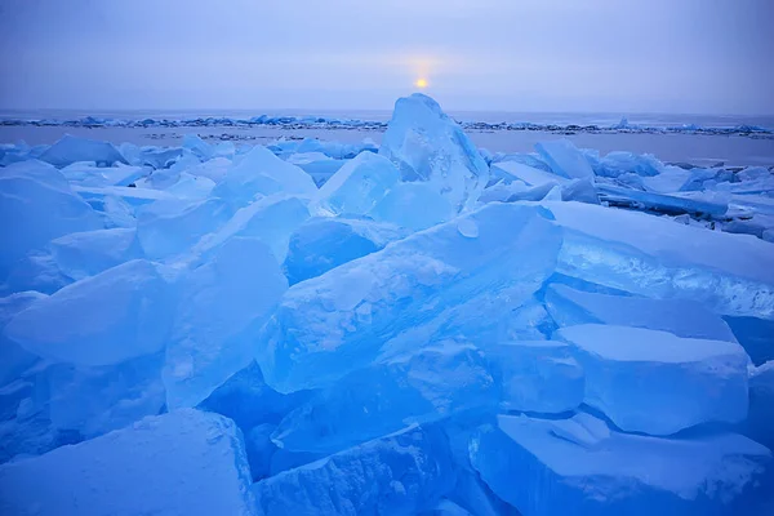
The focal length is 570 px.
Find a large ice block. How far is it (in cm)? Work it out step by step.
Position in the image: (404, 292)
Edges: (257, 359), (554, 225)
Apparent span = √((554 - 257)² + (359 - 225)²) = 326 px
Actual span ≈ 121.6 cm
Depth = focal length · actual span / apparent span = 570 · 121.6 / 326 = 212.6 cm
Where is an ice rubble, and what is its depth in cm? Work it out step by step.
Position in the image: (659, 378)
Edges: (556, 334), (744, 396)
Apparent span = √((744 - 556)² + (396 - 334)²) = 198 px
Actual span ≈ 64.2 cm
Depth = focal length · actual span / apparent span = 570 · 64.2 / 198 = 184.8 cm
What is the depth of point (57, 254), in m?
2.888
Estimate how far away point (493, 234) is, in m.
2.286
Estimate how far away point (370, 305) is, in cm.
202.6
